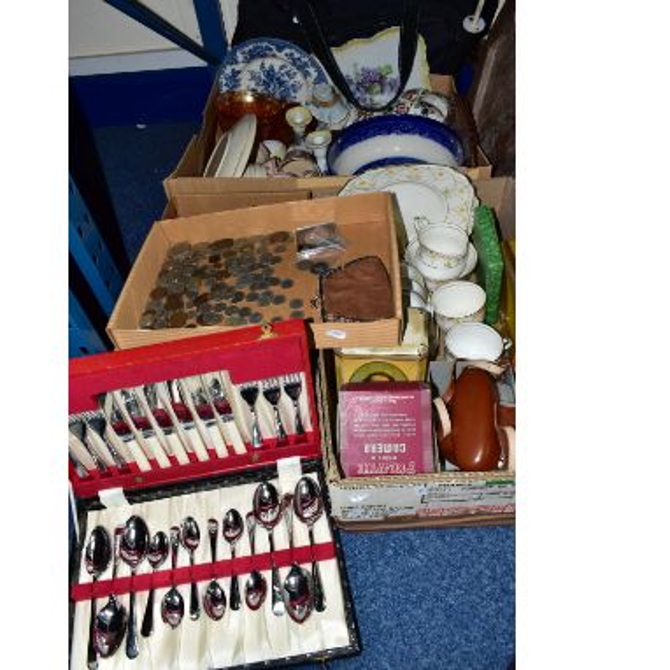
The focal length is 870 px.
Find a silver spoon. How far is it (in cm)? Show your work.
Location: (134, 558)
Endpoints: (130, 656), (135, 516)
Size in pixels = √((135 - 130)² + (656 - 516)²) = 140 px
Real size ≈ 17.2 cm
Depth = focal length · real size / size in pixels = 870 · 17.2 / 140 = 106.9 cm
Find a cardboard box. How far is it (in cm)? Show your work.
Location: (255, 188)
Endpoints: (167, 185), (479, 149)
Size in pixels = √((479 - 167)² + (185 - 149)²) = 314 px
Real size ≈ 49.0 cm
Depth = focal length · real size / size in pixels = 870 · 49.0 / 314 = 135.8 cm
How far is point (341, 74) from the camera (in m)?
1.575
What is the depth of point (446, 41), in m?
1.602
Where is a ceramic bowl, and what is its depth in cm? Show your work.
Location: (393, 144)
Endpoints: (328, 151), (460, 141)
Size in pixels = √((460 - 328)² + (151 - 141)²) = 132 px
Real size ≈ 21.1 cm
Depth = focal length · real size / size in pixels = 870 · 21.1 / 132 = 139.1 cm
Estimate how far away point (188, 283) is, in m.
1.221
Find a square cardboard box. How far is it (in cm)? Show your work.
Location: (272, 218)
Endpoints: (125, 285), (395, 249)
Size in pixels = √((395 - 125)² + (285 - 249)²) = 272 px
Real size ≈ 39.1 cm
Depth = focal length · real size / size in pixels = 870 · 39.1 / 272 = 125.1 cm
